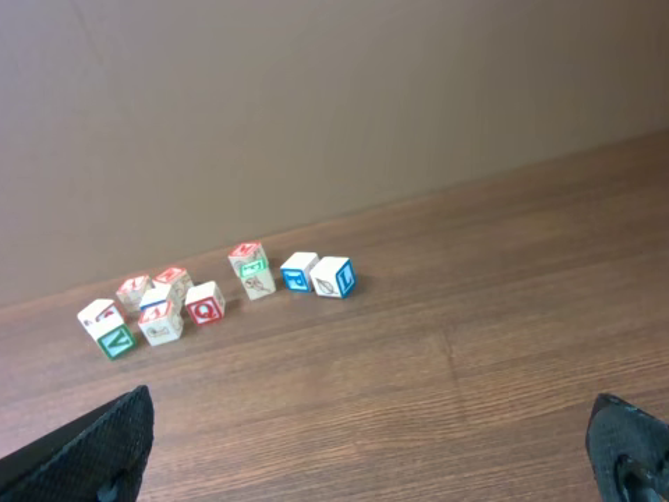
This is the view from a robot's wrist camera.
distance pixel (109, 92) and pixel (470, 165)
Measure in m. 0.458 metres.
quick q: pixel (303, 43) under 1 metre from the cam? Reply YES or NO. YES.
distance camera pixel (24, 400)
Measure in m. 0.453 metres.
